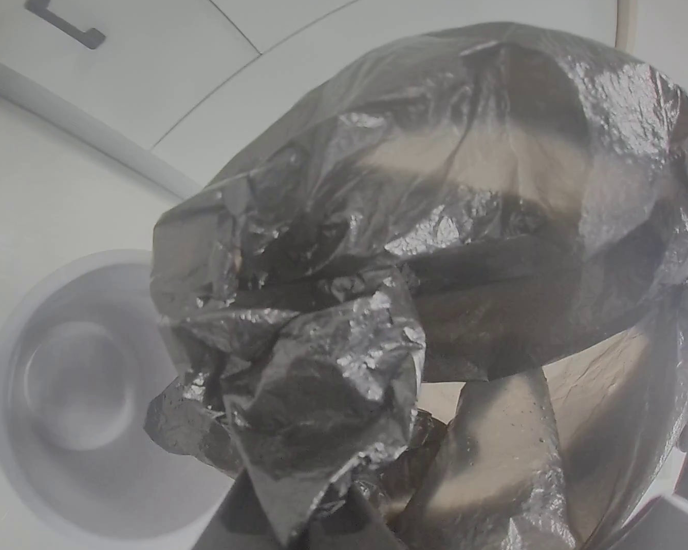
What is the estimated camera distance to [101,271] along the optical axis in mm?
133

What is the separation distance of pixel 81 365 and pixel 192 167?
1.101 ft

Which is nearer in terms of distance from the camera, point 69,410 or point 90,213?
point 69,410

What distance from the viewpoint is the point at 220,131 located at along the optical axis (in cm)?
31.2

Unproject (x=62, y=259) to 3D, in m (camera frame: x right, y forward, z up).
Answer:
(-0.382, 0.241, 0.029)

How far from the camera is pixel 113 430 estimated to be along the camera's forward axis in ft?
0.785

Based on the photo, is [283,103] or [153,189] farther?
[153,189]

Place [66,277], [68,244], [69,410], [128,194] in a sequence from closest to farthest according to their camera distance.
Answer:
[66,277] < [69,410] < [68,244] < [128,194]

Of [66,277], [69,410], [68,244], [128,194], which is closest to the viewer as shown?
[66,277]

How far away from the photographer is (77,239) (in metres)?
0.267

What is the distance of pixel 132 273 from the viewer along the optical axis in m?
0.160

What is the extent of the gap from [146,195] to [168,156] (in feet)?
0.415

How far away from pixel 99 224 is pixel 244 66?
31.8 centimetres

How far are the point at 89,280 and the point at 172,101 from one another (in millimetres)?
257

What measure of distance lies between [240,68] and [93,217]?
311 millimetres

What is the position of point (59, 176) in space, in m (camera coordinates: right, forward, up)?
(-0.412, 0.246, 0.161)

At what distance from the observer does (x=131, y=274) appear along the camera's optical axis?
0.159m

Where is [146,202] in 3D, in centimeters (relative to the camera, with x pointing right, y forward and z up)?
(-35.2, 39.5, 14.0)

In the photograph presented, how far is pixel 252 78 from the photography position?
0.254 metres

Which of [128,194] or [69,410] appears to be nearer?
[69,410]

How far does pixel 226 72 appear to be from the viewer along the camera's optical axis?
0.240 meters

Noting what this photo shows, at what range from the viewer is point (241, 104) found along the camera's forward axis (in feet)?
0.929
